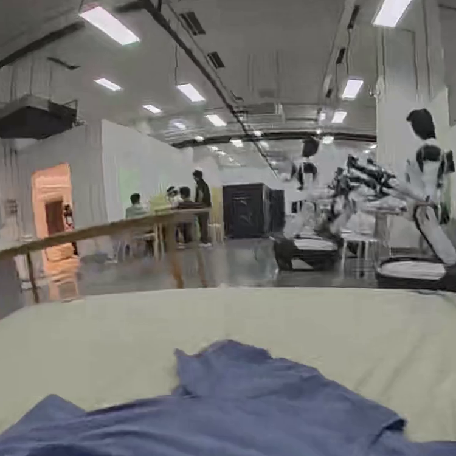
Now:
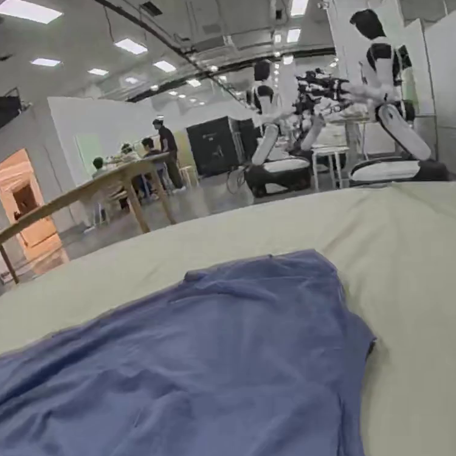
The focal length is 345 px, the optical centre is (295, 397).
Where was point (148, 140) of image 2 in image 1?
[184, 189]
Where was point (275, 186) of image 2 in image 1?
[301, 263]
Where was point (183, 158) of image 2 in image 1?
[214, 215]
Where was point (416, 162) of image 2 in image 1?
[442, 265]
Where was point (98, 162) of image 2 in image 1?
[135, 198]
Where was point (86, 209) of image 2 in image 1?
[113, 242]
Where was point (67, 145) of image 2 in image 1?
[109, 172]
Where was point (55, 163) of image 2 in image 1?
[93, 187]
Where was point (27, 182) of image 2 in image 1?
[61, 197]
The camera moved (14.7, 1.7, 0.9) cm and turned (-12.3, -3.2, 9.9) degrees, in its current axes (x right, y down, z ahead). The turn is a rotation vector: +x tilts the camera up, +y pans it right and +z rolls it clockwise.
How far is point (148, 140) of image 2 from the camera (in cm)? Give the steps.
Same point in image 1: (184, 189)
Lens distortion: too large to triangulate
Depth ≈ 482.0 cm
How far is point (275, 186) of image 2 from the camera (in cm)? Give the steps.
Same point in image 1: (301, 263)
Lens distortion: too large to triangulate
Depth ≈ 324.0 cm
